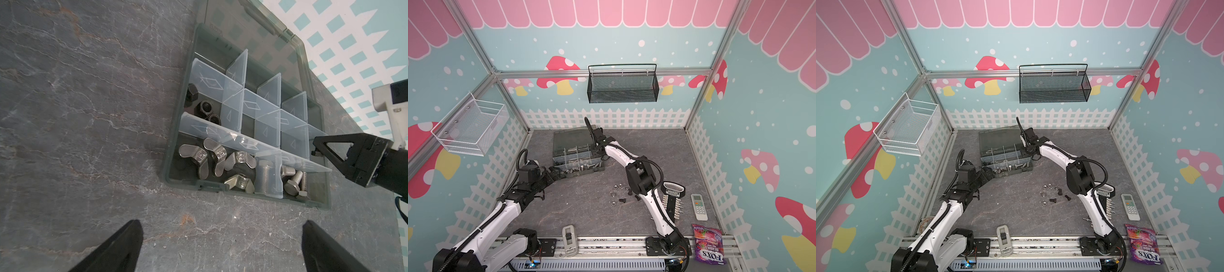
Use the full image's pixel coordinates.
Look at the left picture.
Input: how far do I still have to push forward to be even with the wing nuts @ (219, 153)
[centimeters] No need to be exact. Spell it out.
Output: thirteen centimetres
